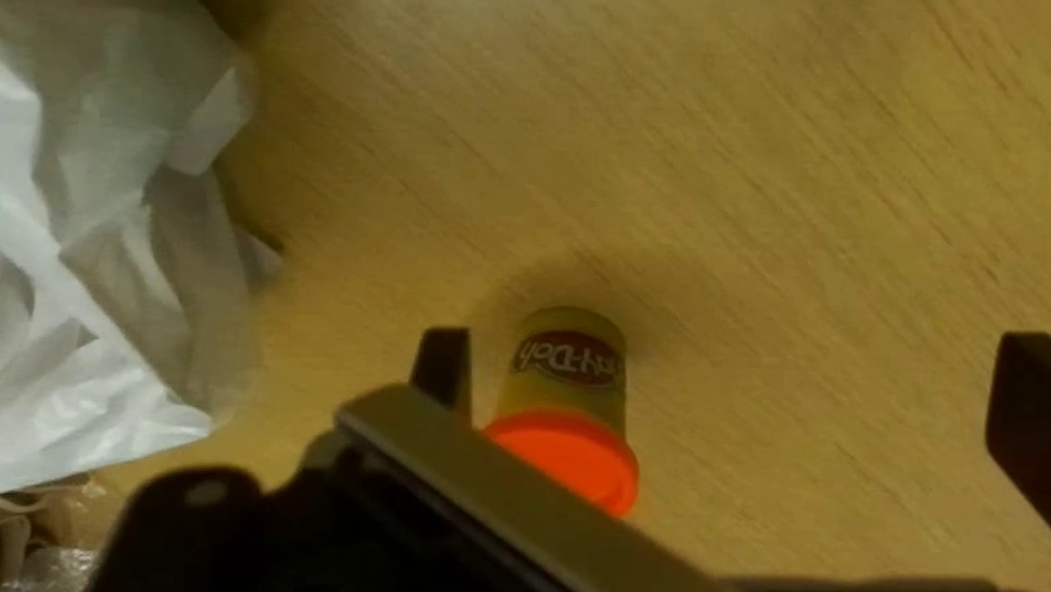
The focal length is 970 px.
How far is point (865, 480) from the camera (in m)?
0.360
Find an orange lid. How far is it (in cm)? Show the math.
Pixel: (554, 439)
Opposite edges: (517, 413), (638, 489)
Size in pixels = √((638 − 517)² + (489 − 413)²) = 143 px
Physical size ≈ 4.3 cm
Distance = focal length × physical size ÷ size in pixels = 970 × 4.3 ÷ 143 = 29.2 cm
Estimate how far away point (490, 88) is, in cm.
26.5
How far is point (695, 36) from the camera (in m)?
0.247
